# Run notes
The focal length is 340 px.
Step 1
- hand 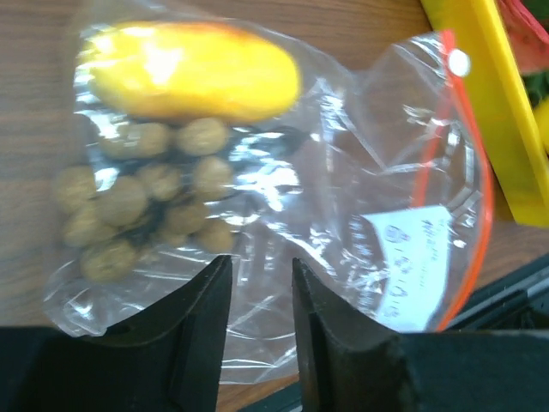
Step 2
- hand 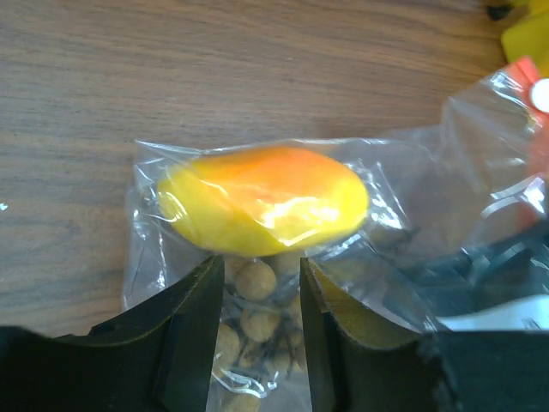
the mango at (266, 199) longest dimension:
0.112 meters
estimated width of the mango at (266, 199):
0.057 meters
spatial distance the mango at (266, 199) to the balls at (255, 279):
0.063 meters
